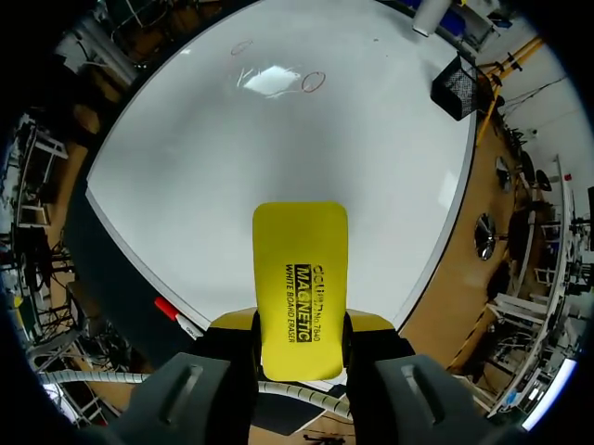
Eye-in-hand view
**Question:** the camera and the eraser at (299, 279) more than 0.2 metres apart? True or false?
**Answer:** False

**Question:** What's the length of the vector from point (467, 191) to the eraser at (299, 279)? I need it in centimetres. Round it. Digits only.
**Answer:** 31

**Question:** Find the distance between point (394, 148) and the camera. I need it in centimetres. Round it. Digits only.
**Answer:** 22

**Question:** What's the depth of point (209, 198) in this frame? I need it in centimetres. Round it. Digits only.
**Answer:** 21

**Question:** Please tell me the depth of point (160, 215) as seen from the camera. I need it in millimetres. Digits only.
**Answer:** 203

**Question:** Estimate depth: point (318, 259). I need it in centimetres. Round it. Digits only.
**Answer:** 9

